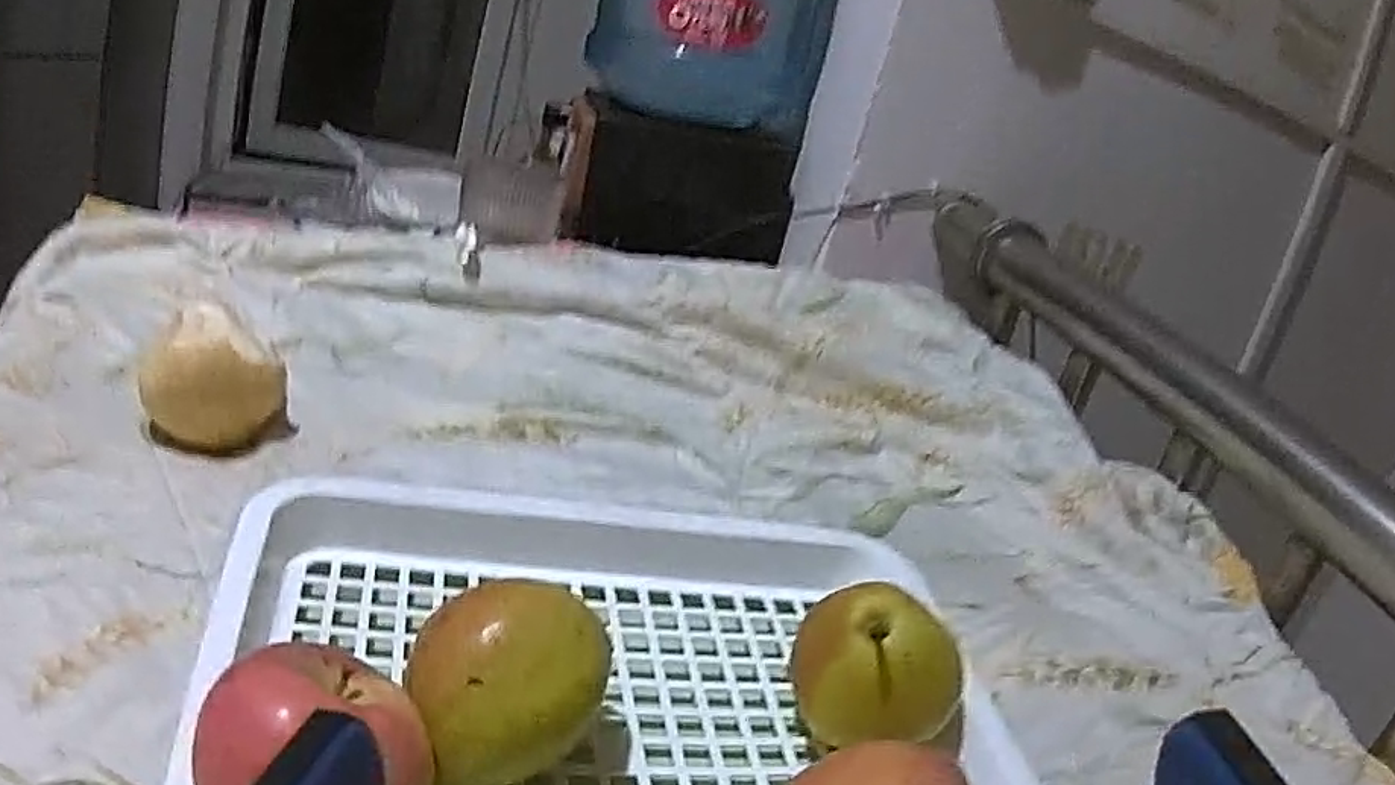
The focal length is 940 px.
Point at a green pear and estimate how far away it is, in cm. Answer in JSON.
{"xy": [875, 664], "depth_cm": 33.6}
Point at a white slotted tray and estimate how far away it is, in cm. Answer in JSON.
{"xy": [538, 520], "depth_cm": 41.3}
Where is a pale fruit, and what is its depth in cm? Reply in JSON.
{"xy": [213, 380], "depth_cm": 41.4}
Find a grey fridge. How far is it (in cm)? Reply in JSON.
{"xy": [52, 9], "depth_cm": 130.1}
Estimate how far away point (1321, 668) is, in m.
1.488
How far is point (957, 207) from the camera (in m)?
0.937
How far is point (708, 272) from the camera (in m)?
0.728
